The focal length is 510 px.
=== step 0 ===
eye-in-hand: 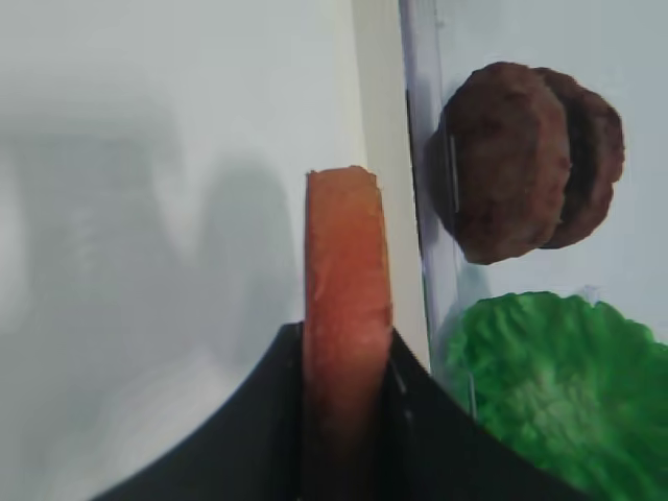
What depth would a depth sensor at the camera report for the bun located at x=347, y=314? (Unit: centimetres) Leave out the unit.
8.9
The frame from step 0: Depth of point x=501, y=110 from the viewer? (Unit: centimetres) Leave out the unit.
21.4
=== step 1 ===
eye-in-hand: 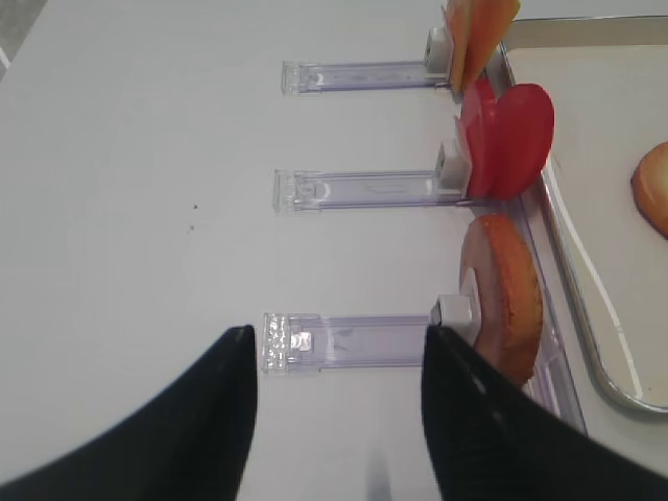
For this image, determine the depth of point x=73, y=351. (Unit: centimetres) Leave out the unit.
33.4
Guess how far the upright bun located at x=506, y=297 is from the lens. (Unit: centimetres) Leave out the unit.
24.0
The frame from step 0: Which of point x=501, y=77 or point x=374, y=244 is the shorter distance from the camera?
point x=374, y=244
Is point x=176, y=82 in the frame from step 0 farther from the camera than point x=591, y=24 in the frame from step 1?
No
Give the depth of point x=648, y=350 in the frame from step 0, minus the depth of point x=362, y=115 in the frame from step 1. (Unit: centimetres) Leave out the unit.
-23.1
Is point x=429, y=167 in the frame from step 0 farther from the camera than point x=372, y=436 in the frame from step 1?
No
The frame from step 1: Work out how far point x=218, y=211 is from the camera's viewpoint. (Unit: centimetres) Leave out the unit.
39.8
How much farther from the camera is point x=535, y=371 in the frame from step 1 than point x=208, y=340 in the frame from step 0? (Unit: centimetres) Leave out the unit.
9.8
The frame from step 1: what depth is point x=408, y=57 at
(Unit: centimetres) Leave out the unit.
49.6
